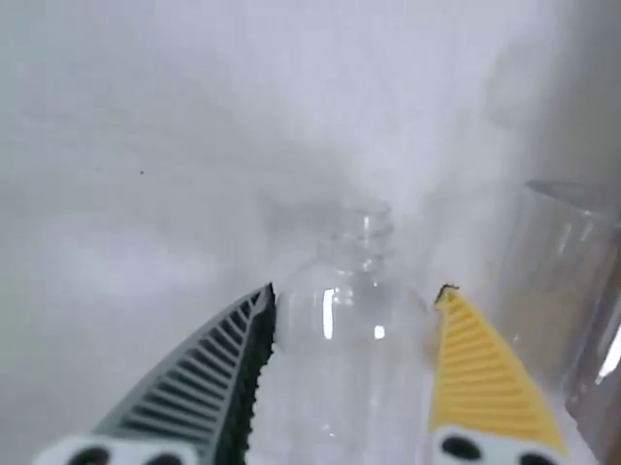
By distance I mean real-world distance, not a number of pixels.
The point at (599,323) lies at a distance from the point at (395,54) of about 10.5 centimetres.
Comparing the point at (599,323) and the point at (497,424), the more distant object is the point at (599,323).
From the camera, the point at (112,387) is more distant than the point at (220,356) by 5.0 centimetres.
